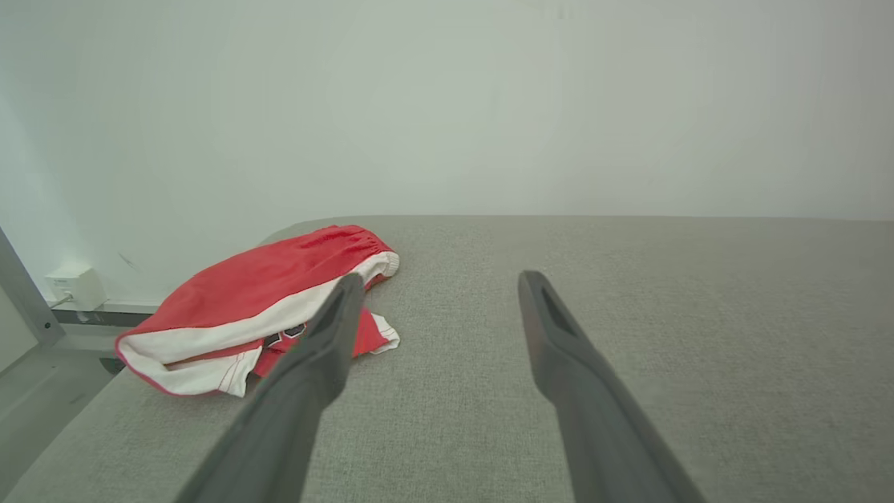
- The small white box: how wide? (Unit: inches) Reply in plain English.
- My estimate is 3.8in.
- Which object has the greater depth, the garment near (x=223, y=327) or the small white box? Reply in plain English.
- The small white box is deeper.
